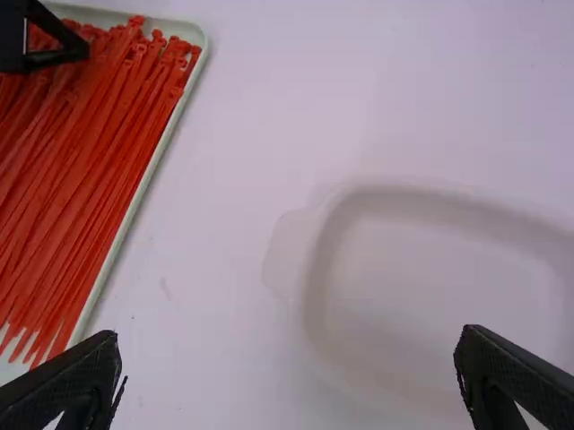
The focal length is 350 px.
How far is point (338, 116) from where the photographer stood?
310 millimetres

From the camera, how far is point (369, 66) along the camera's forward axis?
32.3 centimetres

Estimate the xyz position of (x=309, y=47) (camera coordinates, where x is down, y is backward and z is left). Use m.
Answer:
(-0.167, -0.338, -0.021)

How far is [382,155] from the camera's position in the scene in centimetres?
29.3

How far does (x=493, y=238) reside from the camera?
25.4 cm

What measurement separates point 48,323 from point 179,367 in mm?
113

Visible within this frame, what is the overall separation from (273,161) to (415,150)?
119 millimetres

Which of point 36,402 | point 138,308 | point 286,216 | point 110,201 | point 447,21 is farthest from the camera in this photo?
point 447,21

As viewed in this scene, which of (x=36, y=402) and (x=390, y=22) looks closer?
(x=36, y=402)

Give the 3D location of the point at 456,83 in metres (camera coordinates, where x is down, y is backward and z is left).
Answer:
(-0.119, -0.306, -0.148)

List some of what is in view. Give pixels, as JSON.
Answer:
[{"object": "ties", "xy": [81, 153]}]

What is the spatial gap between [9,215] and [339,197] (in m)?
0.289

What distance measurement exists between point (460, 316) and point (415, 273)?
4.1 centimetres

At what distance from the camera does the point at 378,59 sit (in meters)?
0.324

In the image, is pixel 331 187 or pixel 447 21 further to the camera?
pixel 447 21

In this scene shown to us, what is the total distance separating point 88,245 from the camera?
292 millimetres

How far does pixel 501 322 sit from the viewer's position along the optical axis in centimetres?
23.9

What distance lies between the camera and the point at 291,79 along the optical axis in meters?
0.329
